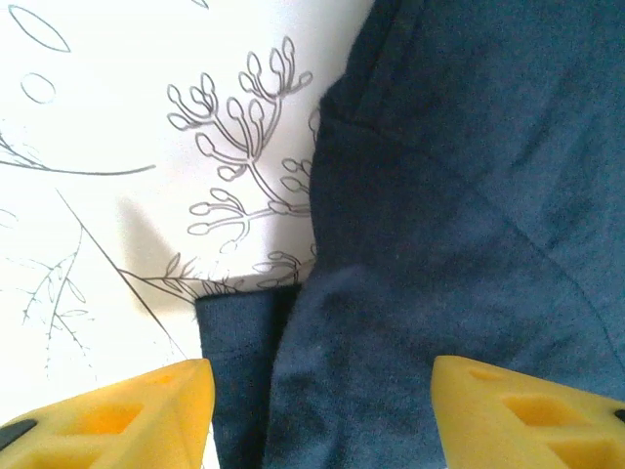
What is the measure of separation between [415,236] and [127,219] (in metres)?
0.077

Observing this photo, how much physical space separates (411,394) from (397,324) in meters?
0.024

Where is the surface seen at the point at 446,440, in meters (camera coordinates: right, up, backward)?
(0.030, -0.046, -0.085)

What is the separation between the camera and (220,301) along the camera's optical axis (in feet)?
0.347

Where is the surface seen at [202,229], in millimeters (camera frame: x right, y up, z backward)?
(-30, 2, -99)

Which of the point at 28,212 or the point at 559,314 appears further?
the point at 559,314

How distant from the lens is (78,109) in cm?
8.2

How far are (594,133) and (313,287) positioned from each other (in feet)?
0.330

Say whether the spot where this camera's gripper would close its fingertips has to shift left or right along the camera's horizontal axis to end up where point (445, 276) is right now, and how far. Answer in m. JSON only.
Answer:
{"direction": "right", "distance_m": 0.038}

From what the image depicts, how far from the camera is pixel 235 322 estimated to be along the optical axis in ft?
0.356

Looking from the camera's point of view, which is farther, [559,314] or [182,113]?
[559,314]

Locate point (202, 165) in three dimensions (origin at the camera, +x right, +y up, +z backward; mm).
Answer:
(-28, 17, -94)

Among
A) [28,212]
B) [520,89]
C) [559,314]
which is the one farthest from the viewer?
[559,314]

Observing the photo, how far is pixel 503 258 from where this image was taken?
0.121 metres

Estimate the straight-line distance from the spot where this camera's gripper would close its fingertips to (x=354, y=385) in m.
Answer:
0.026

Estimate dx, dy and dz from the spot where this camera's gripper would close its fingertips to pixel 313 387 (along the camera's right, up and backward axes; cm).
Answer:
(-0.2, -1.1, -1.9)

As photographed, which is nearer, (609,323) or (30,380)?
(30,380)

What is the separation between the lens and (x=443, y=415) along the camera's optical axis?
0.087 m

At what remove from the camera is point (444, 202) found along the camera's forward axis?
10.9cm

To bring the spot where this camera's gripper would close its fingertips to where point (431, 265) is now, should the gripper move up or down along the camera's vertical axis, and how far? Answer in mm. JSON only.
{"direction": "up", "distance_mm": 25}

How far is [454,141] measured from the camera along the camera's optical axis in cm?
10.6

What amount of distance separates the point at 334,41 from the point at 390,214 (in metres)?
0.047

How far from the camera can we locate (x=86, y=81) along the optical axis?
8.1 centimetres

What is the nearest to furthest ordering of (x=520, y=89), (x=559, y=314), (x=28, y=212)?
1. (x=28, y=212)
2. (x=520, y=89)
3. (x=559, y=314)

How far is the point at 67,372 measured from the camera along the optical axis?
103 mm

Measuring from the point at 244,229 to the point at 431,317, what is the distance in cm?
6.3

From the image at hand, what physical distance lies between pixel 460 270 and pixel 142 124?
0.096 meters
